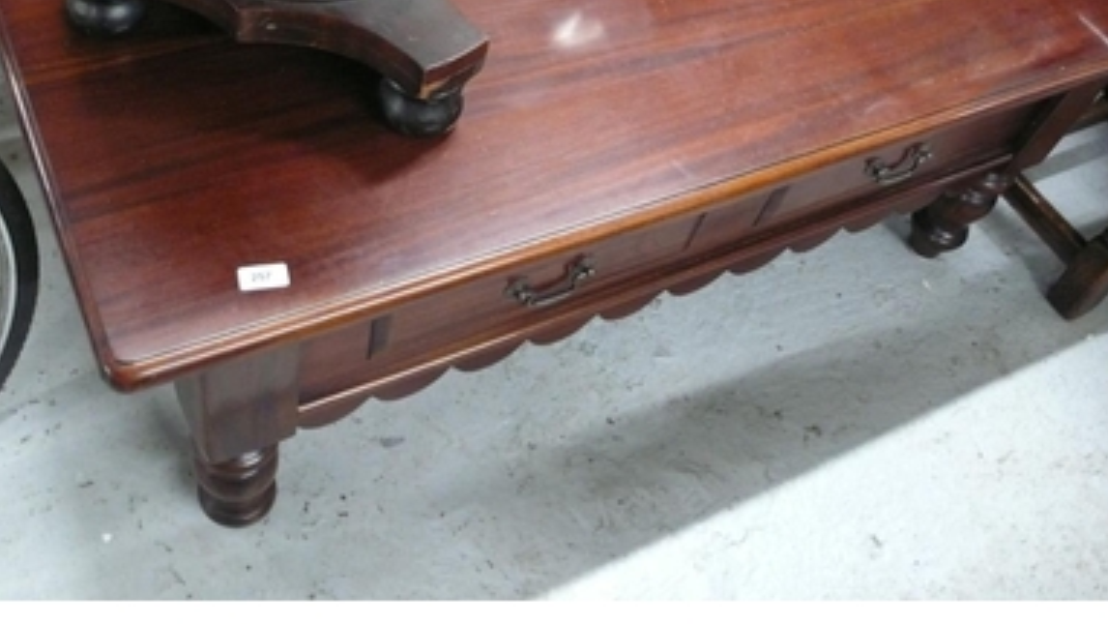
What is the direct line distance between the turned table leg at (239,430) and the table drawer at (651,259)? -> 0.52 meters
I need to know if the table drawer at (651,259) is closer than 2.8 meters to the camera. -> Yep
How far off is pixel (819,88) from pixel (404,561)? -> 0.76 meters
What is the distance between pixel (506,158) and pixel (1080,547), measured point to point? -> 1.04 meters
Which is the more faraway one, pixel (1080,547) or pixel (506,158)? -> Pixel (1080,547)
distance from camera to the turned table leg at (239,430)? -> 1.68 meters
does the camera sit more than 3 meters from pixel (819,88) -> Nope
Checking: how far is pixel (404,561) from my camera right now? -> 1.93 meters
